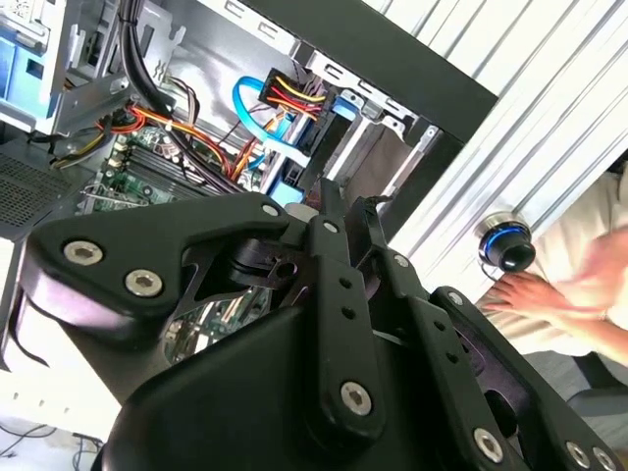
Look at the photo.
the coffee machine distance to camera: Not in the image.
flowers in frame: No.
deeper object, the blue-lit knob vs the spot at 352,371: The blue-lit knob.
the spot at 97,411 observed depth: 6.5 cm.
